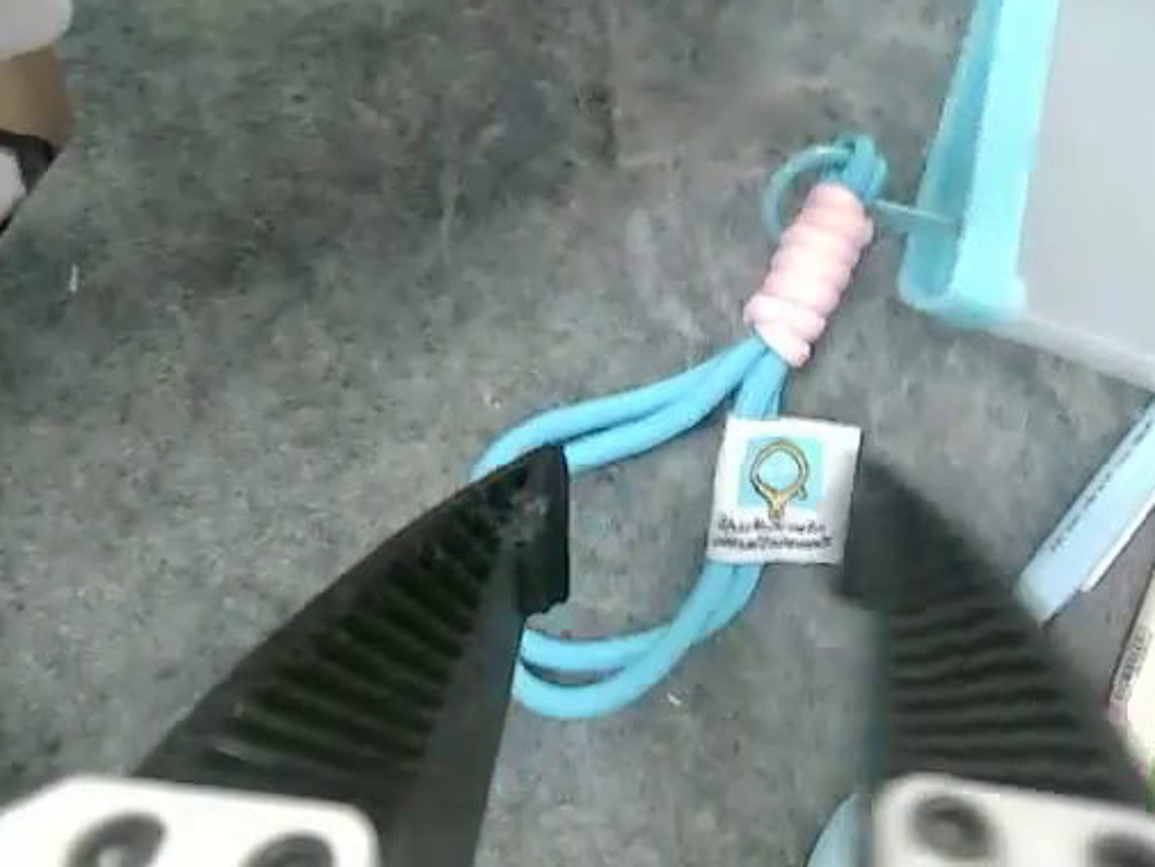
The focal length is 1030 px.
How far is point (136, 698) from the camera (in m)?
0.186
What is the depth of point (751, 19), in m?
0.212
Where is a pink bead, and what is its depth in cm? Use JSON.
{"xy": [815, 275], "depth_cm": 20.7}
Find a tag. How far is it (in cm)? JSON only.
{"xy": [783, 497], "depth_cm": 20.8}
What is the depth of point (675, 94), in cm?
20.9
